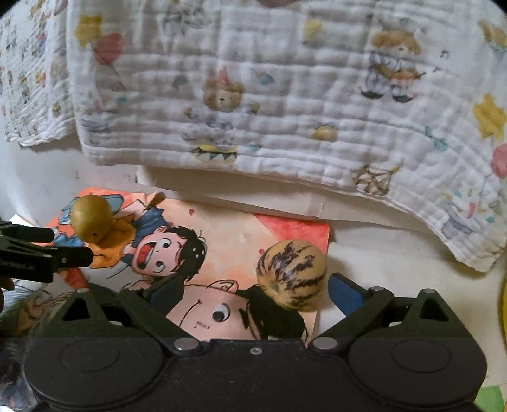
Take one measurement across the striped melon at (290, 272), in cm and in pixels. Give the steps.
Physical size ≈ 5.0 cm
Endpoints: (284, 308), (297, 240)
Apparent size = √((297 − 284)² + (308 − 240)²) = 69 px
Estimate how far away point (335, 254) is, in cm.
21.8
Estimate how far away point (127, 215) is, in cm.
26.6
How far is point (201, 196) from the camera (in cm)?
25.5
